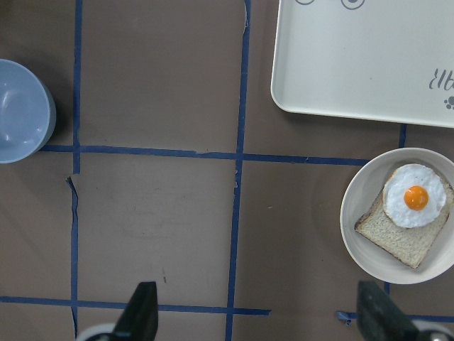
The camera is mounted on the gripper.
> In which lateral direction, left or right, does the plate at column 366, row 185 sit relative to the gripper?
Right, I think.
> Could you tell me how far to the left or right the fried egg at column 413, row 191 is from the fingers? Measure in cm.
Just about 24.6cm right.
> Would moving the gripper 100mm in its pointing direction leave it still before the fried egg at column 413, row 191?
yes
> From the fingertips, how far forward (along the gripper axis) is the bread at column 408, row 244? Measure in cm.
That'd be 31.5cm.
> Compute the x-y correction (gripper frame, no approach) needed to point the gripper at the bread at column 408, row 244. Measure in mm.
Move the gripper 248mm right and 85mm down.
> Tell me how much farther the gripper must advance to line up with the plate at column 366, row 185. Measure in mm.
331mm ahead.
